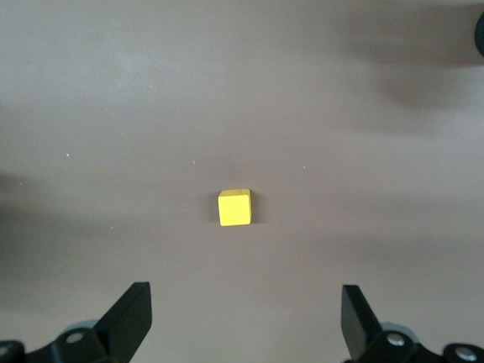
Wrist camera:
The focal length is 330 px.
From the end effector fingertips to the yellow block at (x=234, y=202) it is thirty-six centimetres.
